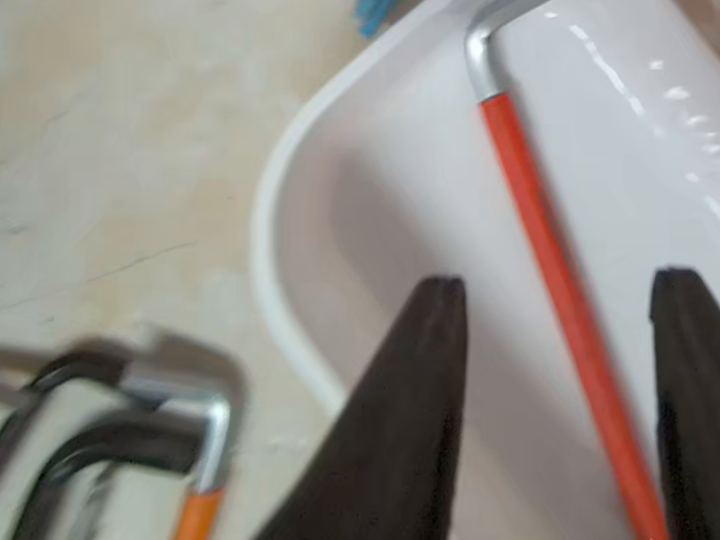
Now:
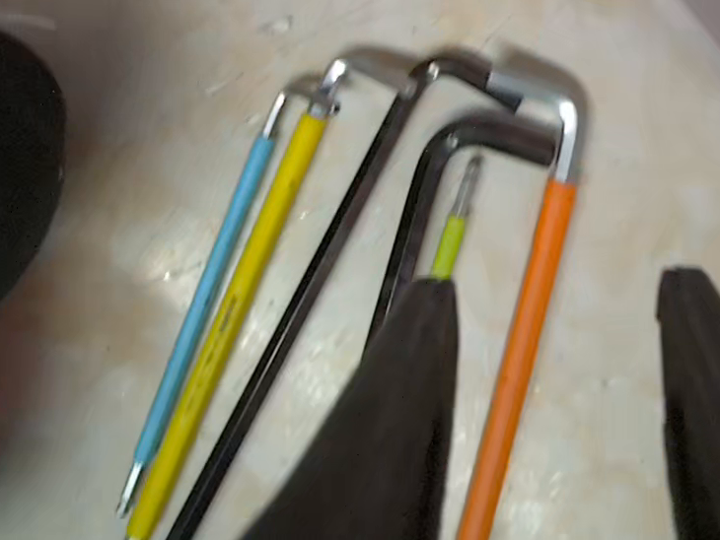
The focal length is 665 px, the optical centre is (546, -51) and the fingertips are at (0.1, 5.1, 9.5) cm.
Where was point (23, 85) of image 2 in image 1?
out of view
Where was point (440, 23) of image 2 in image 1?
[80, 309]
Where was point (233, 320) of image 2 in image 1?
out of view
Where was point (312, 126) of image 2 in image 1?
out of view
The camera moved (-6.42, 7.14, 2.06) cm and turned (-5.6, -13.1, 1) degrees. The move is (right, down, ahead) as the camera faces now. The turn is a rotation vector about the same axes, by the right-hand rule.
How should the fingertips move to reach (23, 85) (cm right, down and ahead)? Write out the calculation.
Match in image 1: out of view, so can't triangulate
Depth by eye ≈ 20.2 cm
Right of the camera ≈ -16.0 cm
Down from the camera ≈ 3.9 cm
Offset = (right, down, depth) − fingertips = (-16.0, 3.9, 20.2) − (0.1, 5.1, 9.5) = (-16.1, -1.2, 10.7) cm
Between the fingers? no
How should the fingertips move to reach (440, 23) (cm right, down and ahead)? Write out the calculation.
Match in image 1: (80, 309)
Lens distortion: small, but non-square pixels can throw off triangulation
Depth by eye ≈ 26.1 cm
Right of the camera ≈ -4.2 cm
Down from the camera ≈ 2.7 cm
Offset = (right, down, depth) − fingertips = (-4.2, 2.7, 26.1) − (0.1, 5.1, 9.5) = (-4.3, -2.4, 16.6) cm
Between the fingers? no
